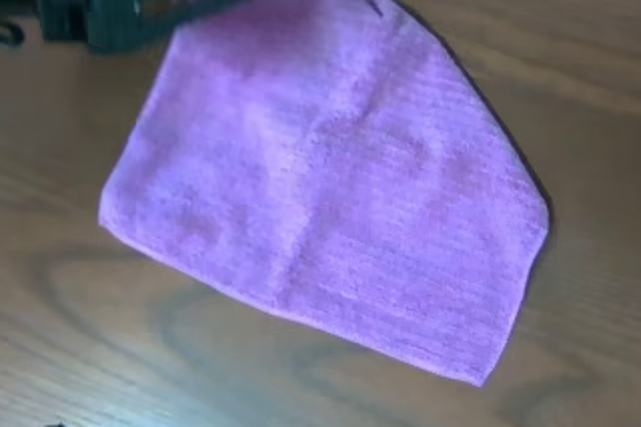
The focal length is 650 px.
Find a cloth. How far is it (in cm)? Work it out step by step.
Location: (319, 183)
Opposite edges: (156, 78), (539, 248)
Apparent span = sqrt((539 - 156)**2 + (248 - 78)**2) = 419 px
True span ~ 28.5 cm
Distance from the camera = focal length * true span / apparent span = 650 * 28.5 / 419 = 44.2 cm
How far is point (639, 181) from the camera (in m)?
0.434
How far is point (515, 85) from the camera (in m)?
0.454
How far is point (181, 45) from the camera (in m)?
0.451
